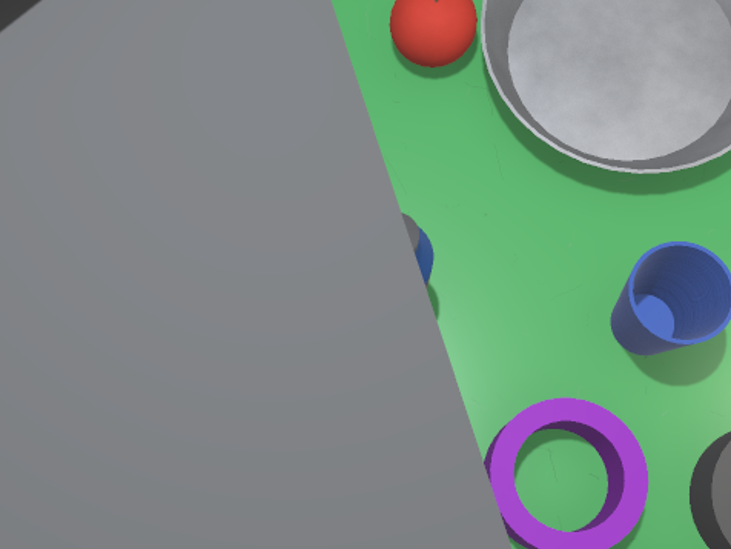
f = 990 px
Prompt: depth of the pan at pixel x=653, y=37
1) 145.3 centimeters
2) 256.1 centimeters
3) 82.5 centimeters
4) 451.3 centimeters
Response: 3

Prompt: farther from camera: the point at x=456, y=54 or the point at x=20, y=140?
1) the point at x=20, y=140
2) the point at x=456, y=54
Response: 2

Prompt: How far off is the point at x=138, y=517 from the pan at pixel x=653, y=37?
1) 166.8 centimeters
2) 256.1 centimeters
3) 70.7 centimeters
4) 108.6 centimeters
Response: 3

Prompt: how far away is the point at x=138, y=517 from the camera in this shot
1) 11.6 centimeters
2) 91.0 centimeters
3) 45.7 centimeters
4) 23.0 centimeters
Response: 4

